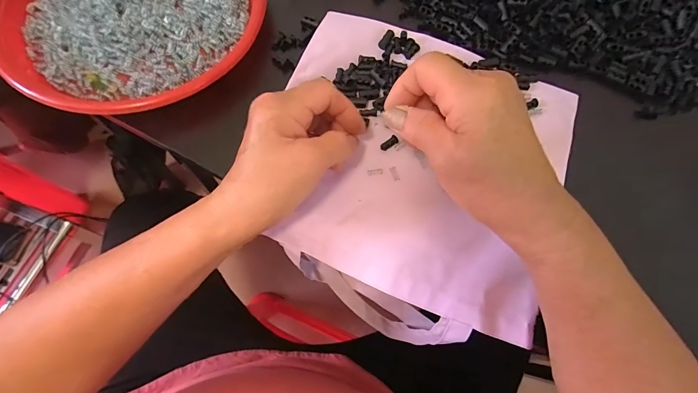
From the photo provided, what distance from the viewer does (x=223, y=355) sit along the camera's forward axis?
0.409 m

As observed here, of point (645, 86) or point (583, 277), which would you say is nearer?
point (583, 277)

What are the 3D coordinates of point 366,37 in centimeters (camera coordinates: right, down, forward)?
(1.7, -15.4, 33.9)

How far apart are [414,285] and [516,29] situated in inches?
10.51

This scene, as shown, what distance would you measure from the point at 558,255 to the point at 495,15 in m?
0.261

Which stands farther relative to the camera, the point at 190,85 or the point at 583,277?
the point at 190,85

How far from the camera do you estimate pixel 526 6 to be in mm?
335

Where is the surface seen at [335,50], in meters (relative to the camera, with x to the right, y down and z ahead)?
(-0.013, -0.139, 0.332)

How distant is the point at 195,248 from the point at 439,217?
183mm

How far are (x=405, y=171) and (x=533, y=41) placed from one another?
18.8 centimetres

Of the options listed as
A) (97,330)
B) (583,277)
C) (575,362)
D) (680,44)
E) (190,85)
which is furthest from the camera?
(680,44)

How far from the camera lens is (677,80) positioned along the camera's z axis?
336 millimetres

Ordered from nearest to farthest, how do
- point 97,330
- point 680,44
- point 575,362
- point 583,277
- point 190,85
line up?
1. point 583,277
2. point 575,362
3. point 97,330
4. point 190,85
5. point 680,44

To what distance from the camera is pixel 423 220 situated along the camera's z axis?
28.5 cm

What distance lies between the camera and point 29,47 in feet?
1.042

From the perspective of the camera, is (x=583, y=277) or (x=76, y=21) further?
(x=76, y=21)

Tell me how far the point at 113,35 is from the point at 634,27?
49.5cm

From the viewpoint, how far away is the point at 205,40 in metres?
0.332

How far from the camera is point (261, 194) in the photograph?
0.230 meters

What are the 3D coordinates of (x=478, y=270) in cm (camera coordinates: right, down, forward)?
(9.9, 5.7, 26.8)

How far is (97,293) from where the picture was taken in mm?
229

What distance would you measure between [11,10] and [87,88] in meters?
0.107

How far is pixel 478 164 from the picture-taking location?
0.612 ft
